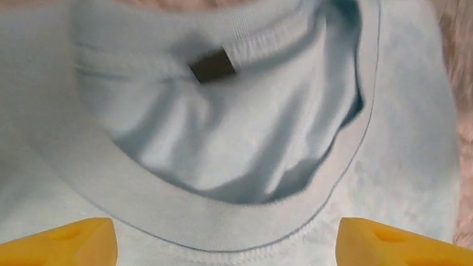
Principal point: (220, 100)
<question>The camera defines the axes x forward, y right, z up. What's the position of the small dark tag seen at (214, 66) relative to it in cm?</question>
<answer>[15.3, -0.2, 1.4]</answer>
